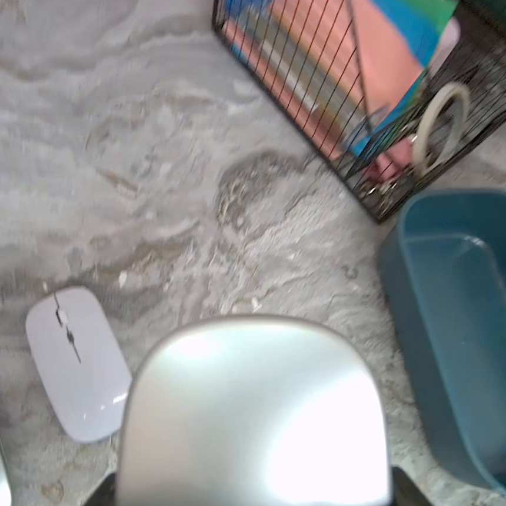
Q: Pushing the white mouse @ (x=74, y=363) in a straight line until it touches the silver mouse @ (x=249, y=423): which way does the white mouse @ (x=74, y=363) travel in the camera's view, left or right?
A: Right
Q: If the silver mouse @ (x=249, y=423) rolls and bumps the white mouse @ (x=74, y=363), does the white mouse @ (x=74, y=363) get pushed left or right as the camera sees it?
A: Left
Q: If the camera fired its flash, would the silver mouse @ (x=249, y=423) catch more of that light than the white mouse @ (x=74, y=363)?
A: Yes
